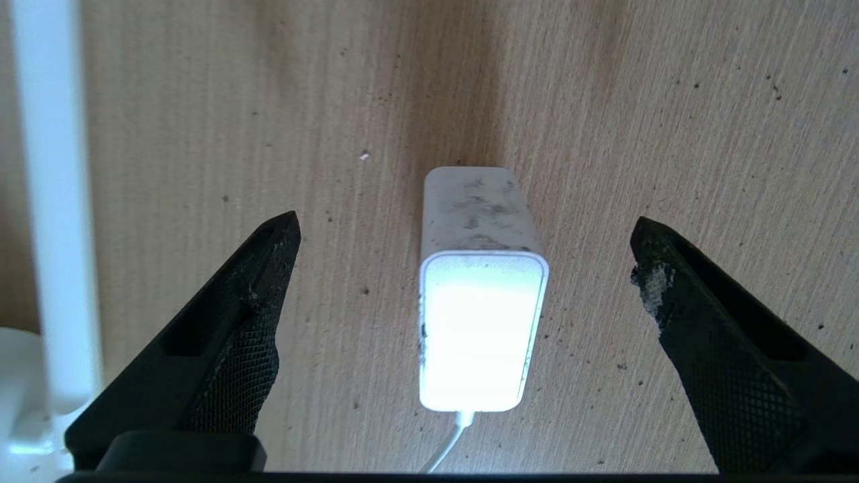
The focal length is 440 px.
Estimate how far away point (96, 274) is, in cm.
18.3
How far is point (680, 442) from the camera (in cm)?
18.8
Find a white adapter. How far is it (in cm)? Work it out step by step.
Location: (484, 267)
Edge pixels: (420, 288), (544, 291)
Apparent span = sqrt((544 - 420)^2 + (291 - 288)^2) = 124 px
True span ≈ 3.0 cm
Depth = focal length * true span / apparent span = 440 * 3.0 / 124 = 10.6 cm
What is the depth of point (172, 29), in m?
0.162
